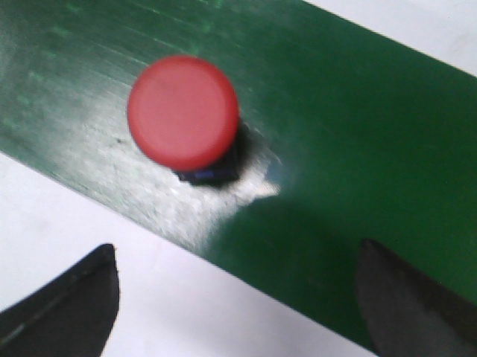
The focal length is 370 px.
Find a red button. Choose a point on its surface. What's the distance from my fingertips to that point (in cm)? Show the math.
Where the fingertips would meet: pixel (245, 270), depth ~ 11.7 cm
Red button: pixel (182, 105), depth ~ 11.6 cm
Ahead = object depth - fingertip depth = 11.6 - 11.7 = -0.1 cm
Right of the fingertips ~ -2.0 cm
Down from the fingertips ~ -5.2 cm
Total distance = sqrt(ahead**2 + right**2 + down**2) = sqrt((-0.1)**2 + (-2.0)**2 + (-5.2)**2) = 5.6 cm
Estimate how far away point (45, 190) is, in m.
0.267
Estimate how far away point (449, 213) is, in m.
0.188
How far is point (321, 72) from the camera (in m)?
0.197
